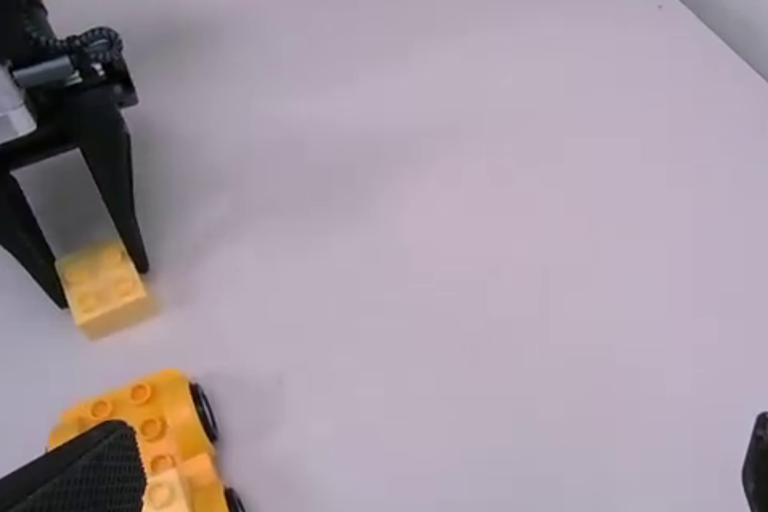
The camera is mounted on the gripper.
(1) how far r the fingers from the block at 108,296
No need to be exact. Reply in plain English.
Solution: Distance from the fingertips to the block at 108,296: 25 cm.
